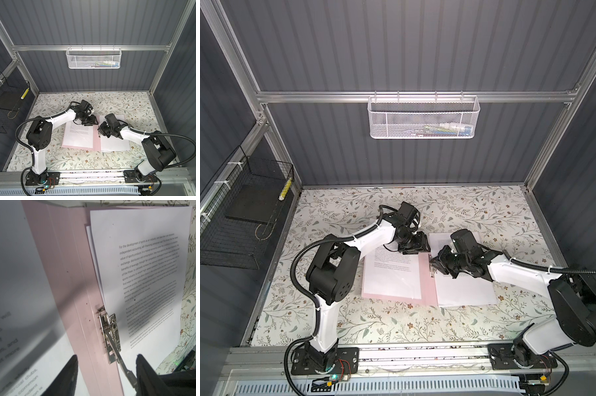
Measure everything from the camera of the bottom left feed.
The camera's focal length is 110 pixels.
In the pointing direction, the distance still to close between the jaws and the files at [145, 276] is 110 millimetres.
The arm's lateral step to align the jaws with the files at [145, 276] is 64 millimetres to the right.
